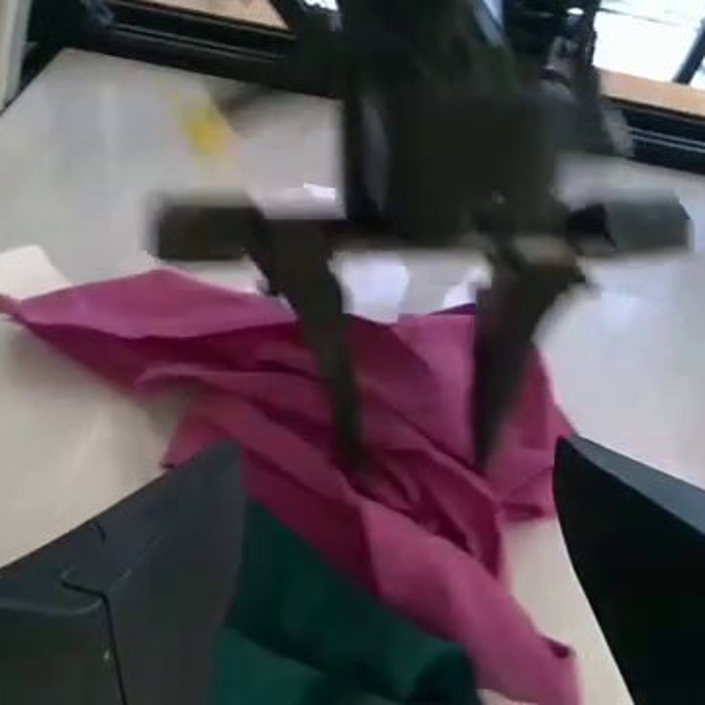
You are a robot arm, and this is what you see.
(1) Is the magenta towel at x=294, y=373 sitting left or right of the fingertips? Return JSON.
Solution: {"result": "left"}
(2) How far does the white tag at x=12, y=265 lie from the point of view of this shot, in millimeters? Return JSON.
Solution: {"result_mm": 324}
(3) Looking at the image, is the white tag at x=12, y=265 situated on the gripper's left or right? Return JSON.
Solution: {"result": "left"}
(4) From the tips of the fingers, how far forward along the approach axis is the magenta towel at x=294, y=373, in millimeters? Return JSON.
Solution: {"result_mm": 152}
